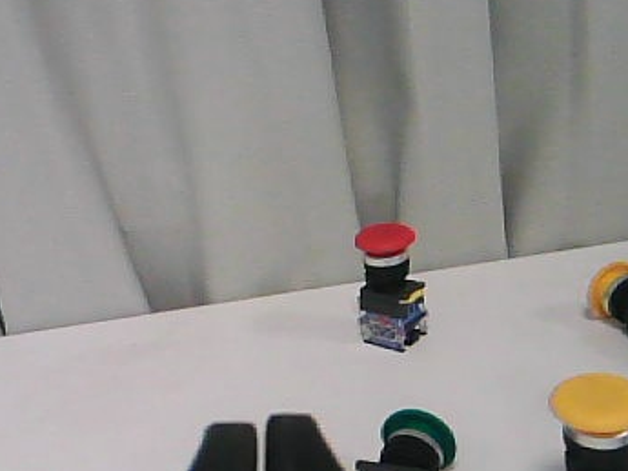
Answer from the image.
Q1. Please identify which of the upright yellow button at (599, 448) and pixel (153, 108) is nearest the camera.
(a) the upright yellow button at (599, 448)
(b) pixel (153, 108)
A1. (a)

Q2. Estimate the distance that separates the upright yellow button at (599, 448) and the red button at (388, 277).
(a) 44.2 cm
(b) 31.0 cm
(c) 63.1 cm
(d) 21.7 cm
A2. (d)

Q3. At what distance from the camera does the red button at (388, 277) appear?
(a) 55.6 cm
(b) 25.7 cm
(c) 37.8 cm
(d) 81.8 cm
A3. (a)

